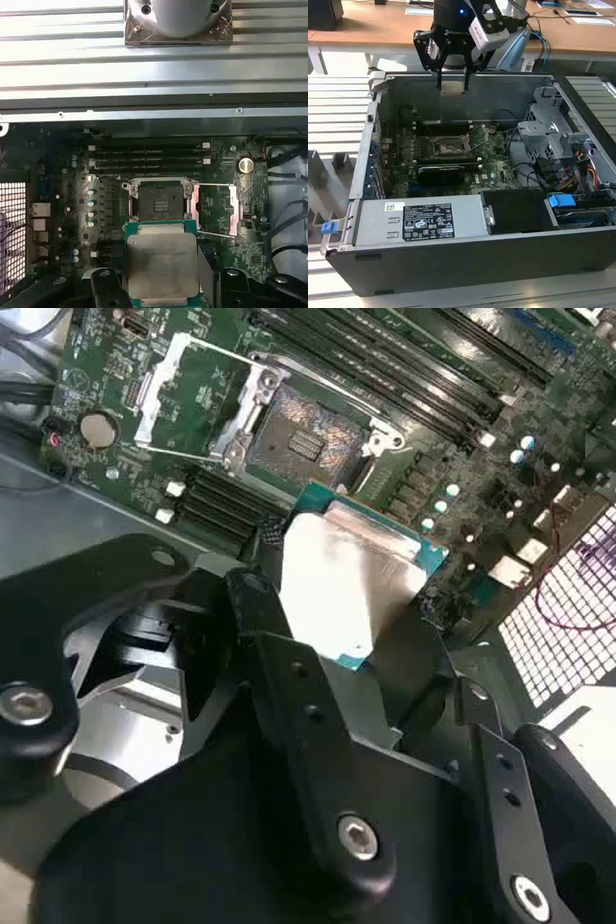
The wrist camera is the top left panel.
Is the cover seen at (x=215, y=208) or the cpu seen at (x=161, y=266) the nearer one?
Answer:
Should be the cpu.
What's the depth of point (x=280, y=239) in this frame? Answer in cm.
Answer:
I'd say 34.7 centimetres.
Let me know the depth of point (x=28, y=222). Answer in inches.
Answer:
The depth is 11.9 inches.
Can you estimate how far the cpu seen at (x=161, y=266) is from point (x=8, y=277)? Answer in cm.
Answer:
roughly 19.8 centimetres
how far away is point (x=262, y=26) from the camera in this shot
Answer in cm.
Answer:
The depth is 38.6 centimetres.
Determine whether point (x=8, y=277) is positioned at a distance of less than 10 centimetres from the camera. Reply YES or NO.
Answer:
NO
